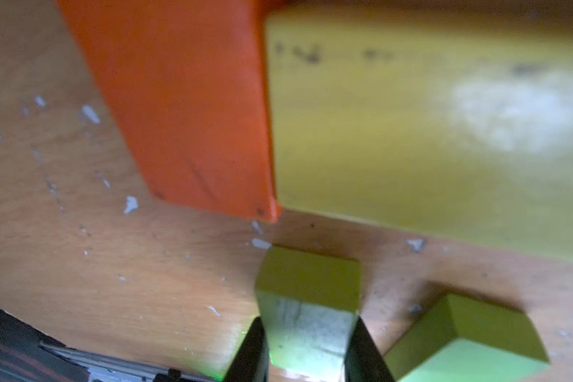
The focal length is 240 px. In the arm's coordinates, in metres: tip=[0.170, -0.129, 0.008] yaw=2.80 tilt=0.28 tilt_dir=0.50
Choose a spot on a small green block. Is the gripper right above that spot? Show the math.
Small green block: pixel (308, 283)
Spot straight below the gripper: (303, 328)
Offset right in the image ≈ 0.002 m
Offset up in the image ≈ 0.038 m
Image right, in the arm's axes = (cos(yaw), sin(yaw)) = (cos(2.80), sin(2.80)) = (-0.942, 0.335)
Image up, in the arm's axes = (-sin(yaw), cos(yaw)) = (-0.335, -0.942)
Move = offset right * image right + offset up * image up = 0.002 * (-0.942, 0.335) + 0.038 * (-0.335, -0.942) = (-0.015, -0.035) m
Goal = tip + move = (0.170, -0.129) + (-0.015, -0.035) = (0.155, -0.164) m
Length of the move = sqrt((-0.015)^2 + (-0.035)^2) = 0.038 m
Lined up (within 0.02 m)? 0.038 >= 0.02, so no
